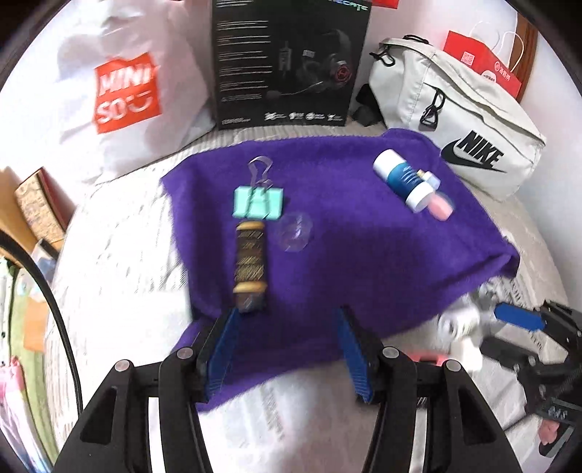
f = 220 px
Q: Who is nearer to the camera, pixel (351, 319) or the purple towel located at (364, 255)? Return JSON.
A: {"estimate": "pixel (351, 319)"}
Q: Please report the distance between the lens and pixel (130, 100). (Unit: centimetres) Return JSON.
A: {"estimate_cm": 14.8}
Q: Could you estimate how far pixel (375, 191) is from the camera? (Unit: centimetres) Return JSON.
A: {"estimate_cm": 23.4}
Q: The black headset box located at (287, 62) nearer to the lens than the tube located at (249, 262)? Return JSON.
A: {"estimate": false}
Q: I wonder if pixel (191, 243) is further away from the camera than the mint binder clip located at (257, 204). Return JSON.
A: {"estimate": false}
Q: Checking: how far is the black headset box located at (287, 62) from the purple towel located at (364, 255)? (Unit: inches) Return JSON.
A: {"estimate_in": 10.5}
